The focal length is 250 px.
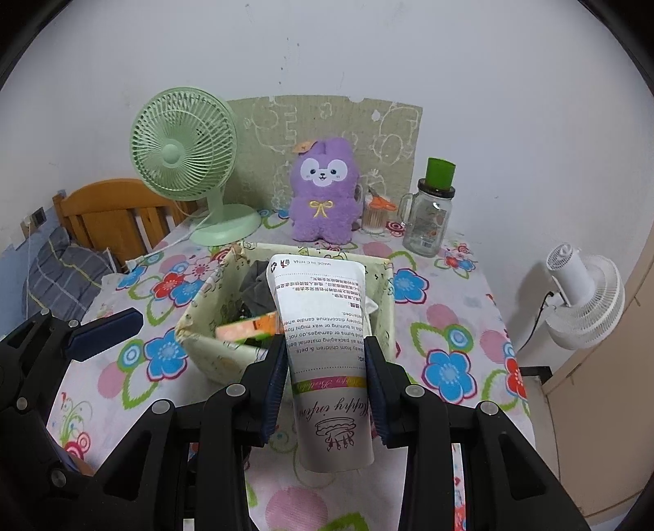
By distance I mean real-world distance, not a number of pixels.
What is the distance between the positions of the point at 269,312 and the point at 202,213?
1.408 feet

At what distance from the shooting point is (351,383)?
0.299ft

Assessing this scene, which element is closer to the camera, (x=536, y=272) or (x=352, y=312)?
(x=352, y=312)

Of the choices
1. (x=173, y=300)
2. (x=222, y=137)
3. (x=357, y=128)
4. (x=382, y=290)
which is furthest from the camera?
(x=357, y=128)

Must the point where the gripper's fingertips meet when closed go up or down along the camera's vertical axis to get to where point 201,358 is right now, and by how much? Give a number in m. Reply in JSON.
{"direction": "down", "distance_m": 0.036}

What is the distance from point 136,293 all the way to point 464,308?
1.875 ft

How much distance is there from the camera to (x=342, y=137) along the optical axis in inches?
18.76

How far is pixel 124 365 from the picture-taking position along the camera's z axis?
25.6 centimetres

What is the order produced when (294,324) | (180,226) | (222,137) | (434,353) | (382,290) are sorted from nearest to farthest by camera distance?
(294,324) < (382,290) < (434,353) < (222,137) < (180,226)

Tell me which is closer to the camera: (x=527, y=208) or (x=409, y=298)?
(x=409, y=298)

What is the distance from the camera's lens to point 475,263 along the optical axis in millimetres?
465

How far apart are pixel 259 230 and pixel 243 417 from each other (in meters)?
0.502

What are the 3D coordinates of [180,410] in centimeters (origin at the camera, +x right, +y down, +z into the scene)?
(-4.9, 4.5, 6.7)

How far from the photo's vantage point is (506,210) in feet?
1.652

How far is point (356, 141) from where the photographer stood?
0.482m

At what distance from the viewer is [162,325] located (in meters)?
0.320

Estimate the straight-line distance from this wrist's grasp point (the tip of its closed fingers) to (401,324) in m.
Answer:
0.238

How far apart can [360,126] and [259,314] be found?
0.437 meters

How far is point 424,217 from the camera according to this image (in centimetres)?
42.7

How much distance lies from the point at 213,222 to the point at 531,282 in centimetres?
93.1

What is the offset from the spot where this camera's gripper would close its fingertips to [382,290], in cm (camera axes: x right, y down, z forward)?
(6.1, -2.5, 14.1)

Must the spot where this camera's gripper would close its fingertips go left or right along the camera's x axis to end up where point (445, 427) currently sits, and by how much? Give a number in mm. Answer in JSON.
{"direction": "right", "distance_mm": 33}

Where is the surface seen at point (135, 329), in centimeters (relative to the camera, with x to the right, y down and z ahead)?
(-12.0, 3.2, 12.5)

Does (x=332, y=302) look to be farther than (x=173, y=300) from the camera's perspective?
No

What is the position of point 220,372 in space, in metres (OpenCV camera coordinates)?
(-0.100, 0.089, 0.216)

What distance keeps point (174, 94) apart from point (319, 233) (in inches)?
14.69

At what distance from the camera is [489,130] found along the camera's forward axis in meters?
0.397
